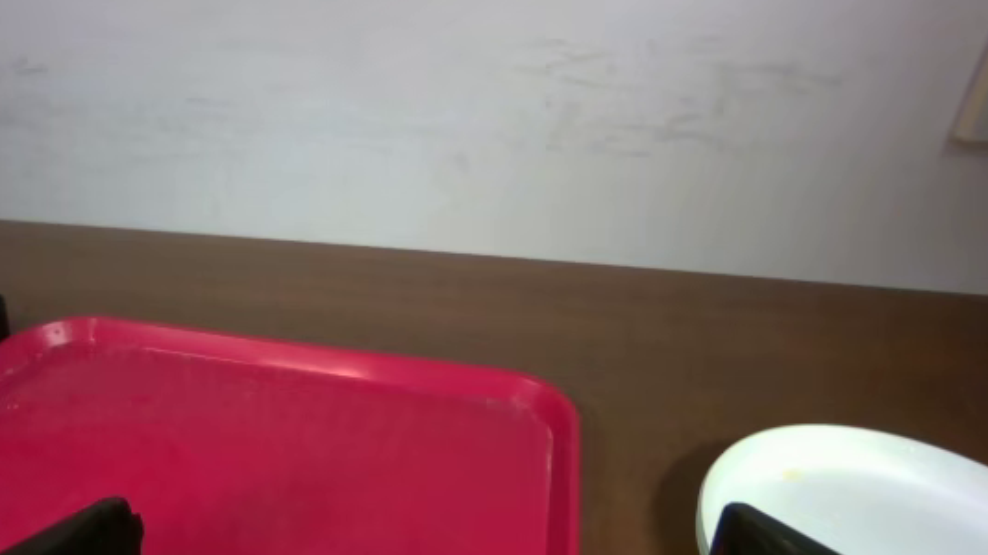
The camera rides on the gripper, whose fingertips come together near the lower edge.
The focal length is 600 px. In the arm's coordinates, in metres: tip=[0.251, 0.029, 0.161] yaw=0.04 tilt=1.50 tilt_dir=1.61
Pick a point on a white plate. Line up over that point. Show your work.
White plate: at (905, 507)
Where the gripper would land: below the image
Offset right in the image ≈ 0.258 m
Offset up in the image ≈ 0.163 m
Image right, in the arm's axes = (cos(yaw), sin(yaw)) = (cos(0.04), sin(0.04)) = (0.999, 0.040)
Image up, in the arm's axes = (-sin(yaw), cos(yaw)) = (-0.040, 0.999)
Move = offset right · image right + offset up · image up = 0.258 · (0.999, 0.040) + 0.163 · (-0.040, 0.999) = (0.251, 0.173) m
Target = tip + move = (0.251, 0.029) + (0.251, 0.173) = (0.502, 0.202) m
Length of the move = √(0.251² + 0.173²) = 0.305 m
Lined up already (within 0.02 m)? 0.305 ≥ 0.02, so no
